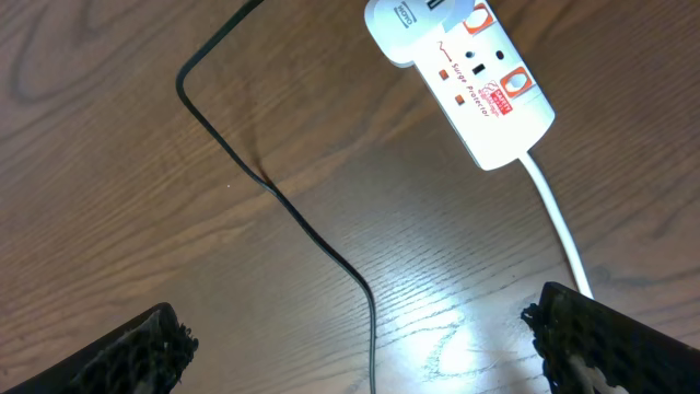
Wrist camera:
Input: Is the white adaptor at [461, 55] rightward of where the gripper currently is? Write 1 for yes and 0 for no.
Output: 1
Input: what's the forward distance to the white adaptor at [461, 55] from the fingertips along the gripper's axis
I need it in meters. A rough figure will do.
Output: 0.21 meters
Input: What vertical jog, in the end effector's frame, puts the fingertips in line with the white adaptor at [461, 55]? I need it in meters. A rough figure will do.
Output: up: 0.06 meters
